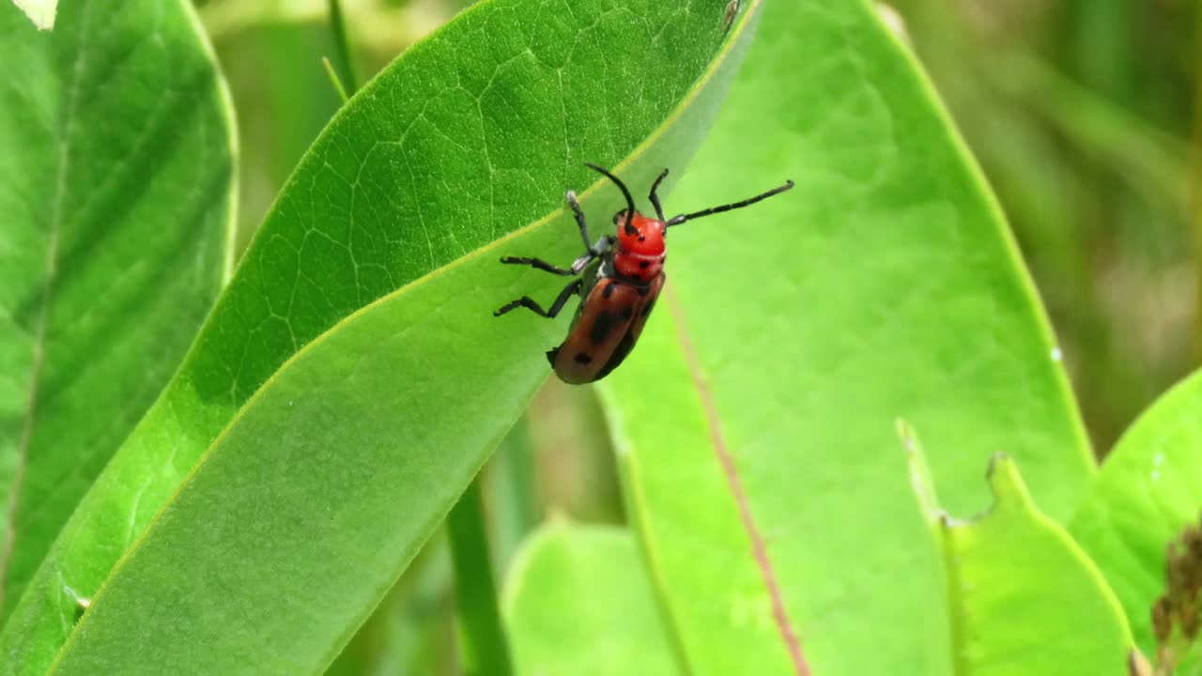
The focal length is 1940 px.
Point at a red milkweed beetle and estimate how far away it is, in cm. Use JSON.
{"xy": [610, 283], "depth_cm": 11.7}
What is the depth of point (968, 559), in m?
0.098
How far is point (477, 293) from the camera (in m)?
0.084
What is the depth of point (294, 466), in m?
0.084
